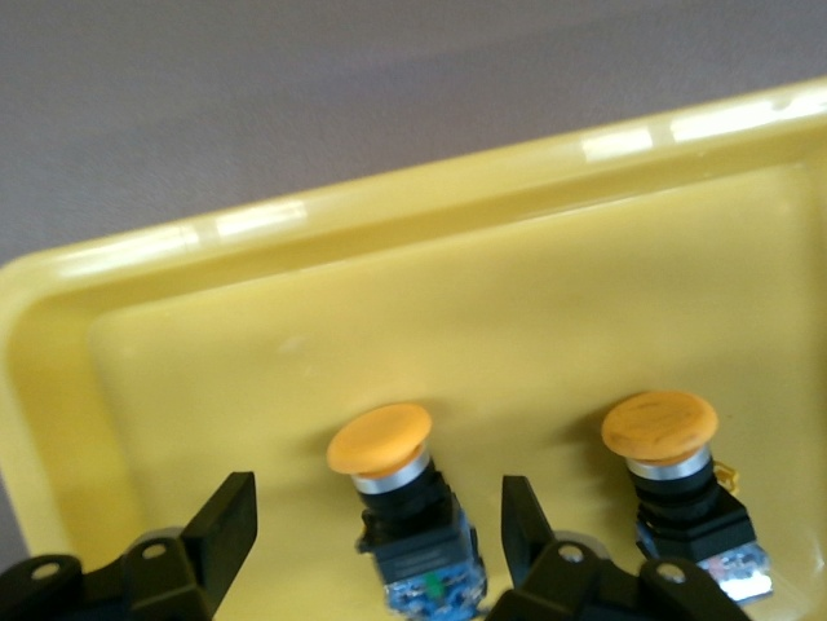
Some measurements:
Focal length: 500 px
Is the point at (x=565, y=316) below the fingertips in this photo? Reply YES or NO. NO
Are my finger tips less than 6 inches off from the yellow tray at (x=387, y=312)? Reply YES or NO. YES
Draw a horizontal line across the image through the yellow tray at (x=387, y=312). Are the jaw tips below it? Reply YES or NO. YES
